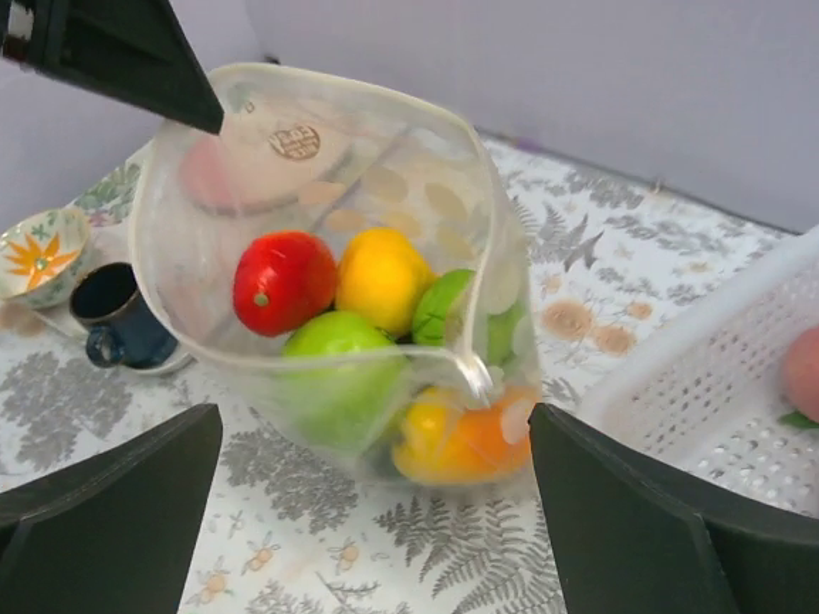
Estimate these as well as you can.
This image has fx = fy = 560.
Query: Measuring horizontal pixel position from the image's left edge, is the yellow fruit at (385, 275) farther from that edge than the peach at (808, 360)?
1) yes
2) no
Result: 2
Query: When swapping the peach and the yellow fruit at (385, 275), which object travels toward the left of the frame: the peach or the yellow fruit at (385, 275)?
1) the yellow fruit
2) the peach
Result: 2
